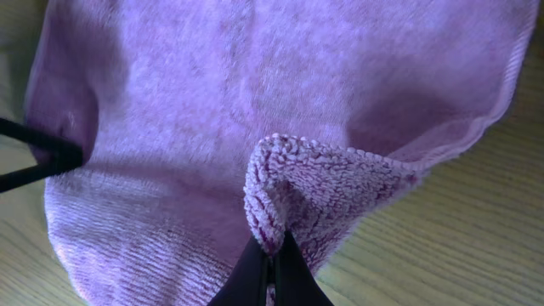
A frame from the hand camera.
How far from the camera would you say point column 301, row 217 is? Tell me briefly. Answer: That's 9 cm.
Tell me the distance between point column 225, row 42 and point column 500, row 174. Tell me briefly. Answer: About 17 cm, straight-line.
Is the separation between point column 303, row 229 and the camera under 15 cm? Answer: yes
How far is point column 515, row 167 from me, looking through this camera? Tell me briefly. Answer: Point column 515, row 167 sits about 15 cm away.
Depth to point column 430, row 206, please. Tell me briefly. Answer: I'd estimate 16 cm.
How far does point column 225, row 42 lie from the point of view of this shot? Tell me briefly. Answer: Roughly 17 cm from the viewpoint.
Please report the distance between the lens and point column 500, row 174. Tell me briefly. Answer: It's 15 cm away.
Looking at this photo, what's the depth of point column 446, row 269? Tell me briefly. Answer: About 16 cm from the camera.
